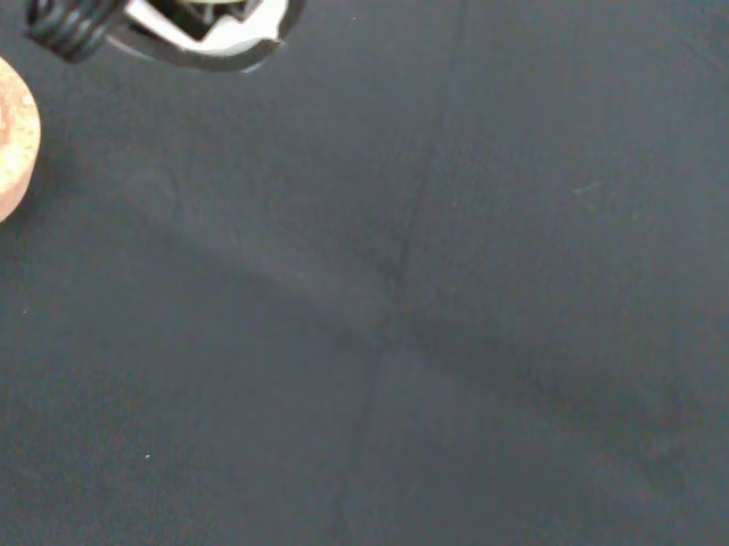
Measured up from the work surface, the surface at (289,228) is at 0.000 meters.
